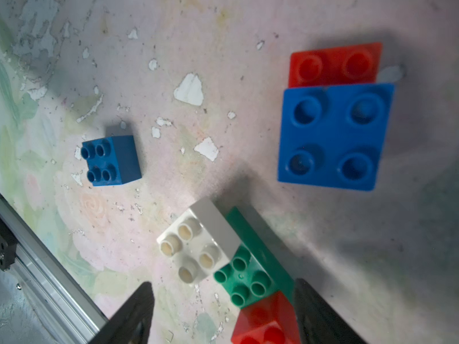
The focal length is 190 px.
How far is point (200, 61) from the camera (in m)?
0.12
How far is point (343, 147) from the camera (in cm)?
6.5
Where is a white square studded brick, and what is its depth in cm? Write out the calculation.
Position in the image: (199, 241)
Edge pixels: (172, 260), (227, 222)
Size in the image = √((227 − 172)² + (260 − 222)²) = 67 px
Actual size ≈ 3.7 cm
Distance = focal length × actual size / size in the image = 190 × 3.7 / 67 = 10.5 cm
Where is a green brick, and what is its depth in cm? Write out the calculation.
Position in the image: (254, 275)
Edge pixels: (222, 285), (269, 249)
Size in the image = √((269 − 222)² + (285 − 249)²) = 59 px
Actual size ≈ 3.6 cm
Distance = focal length × actual size / size in the image = 190 × 3.6 / 59 = 11.6 cm
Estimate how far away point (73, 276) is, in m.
0.23
